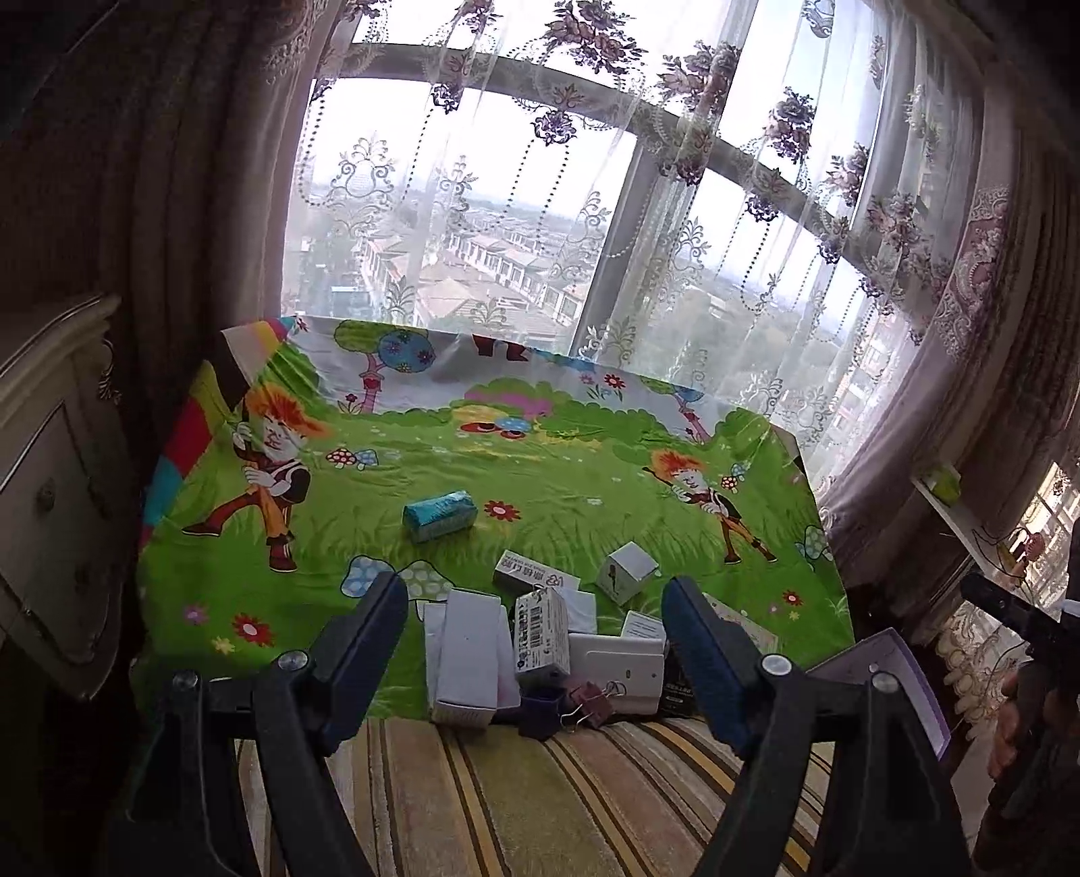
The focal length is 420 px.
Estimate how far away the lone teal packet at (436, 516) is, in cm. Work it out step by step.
Actual span ≈ 7.4 cm
Endpoints: (406, 527), (475, 504)
Span in pixels = √((475 - 406)² + (527 - 504)²) = 73 px
Distance = focal length × actual span / span in pixels = 420 × 7.4 / 73 = 42.6 cm
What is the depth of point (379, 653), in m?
0.088
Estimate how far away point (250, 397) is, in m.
0.400
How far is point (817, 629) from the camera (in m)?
0.419
